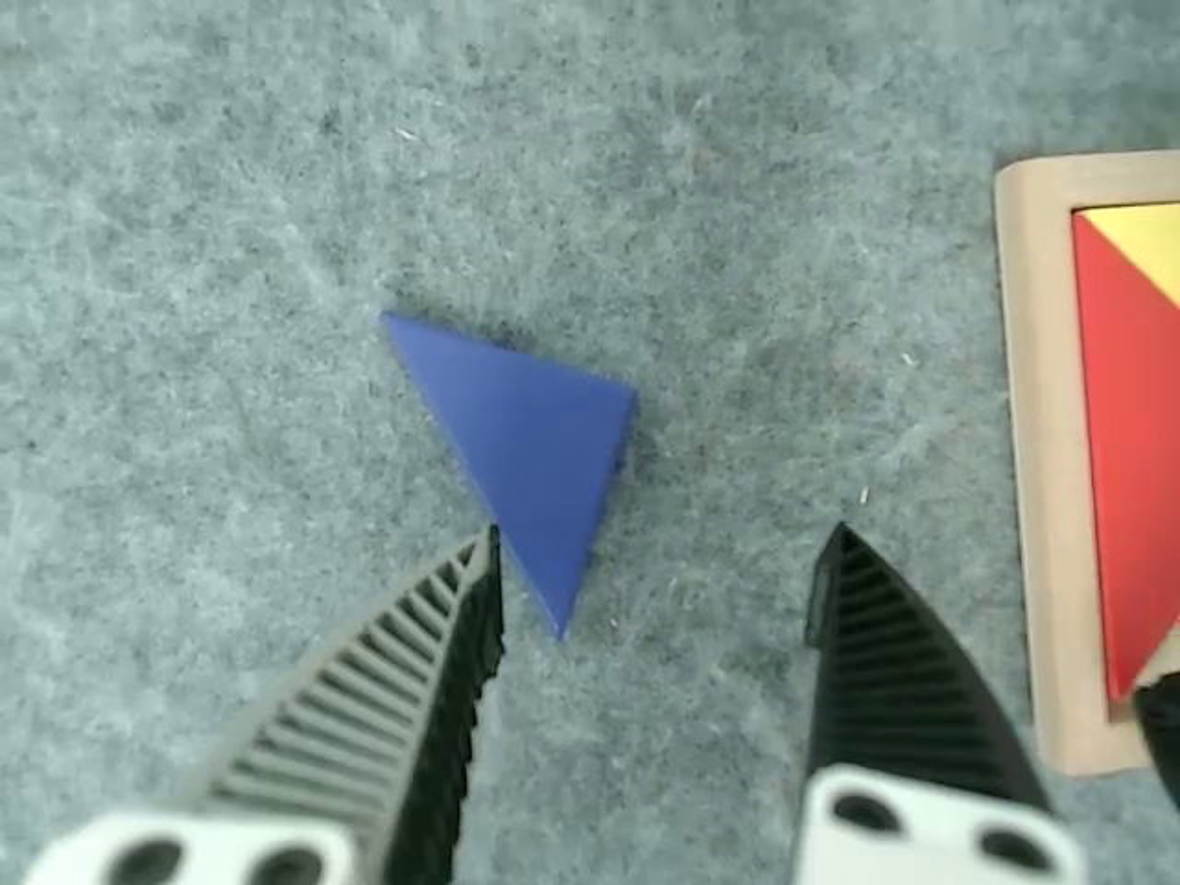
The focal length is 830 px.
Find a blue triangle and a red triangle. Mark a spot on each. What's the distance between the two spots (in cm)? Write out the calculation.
Blue triangle: pixel (526, 445), depth ~ 14.9 cm
Red triangle: pixel (1129, 424), depth ~ 16.4 cm
Difference across the image ~ 11.7 cm
Depth difference = 16.4 - 14.9 = 1.5 cm
Distance = sqrt(difference across the image**2 + depth difference**2) = sqrt(11.7**2 + 1.5**2) = 11.8 cm
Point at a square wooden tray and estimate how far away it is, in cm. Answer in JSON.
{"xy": [1033, 463], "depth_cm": 16.6}
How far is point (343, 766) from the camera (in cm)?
8.3
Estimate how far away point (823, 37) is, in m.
0.17
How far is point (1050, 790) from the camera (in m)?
0.17
